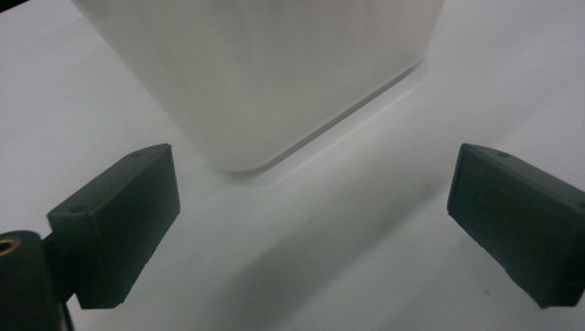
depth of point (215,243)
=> 12.9 cm
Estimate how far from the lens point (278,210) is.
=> 13.3 cm
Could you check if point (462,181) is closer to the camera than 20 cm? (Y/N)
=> Y
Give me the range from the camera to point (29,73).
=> 25.0 cm
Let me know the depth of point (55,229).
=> 6.3 cm
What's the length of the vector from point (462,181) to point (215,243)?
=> 9.7 cm
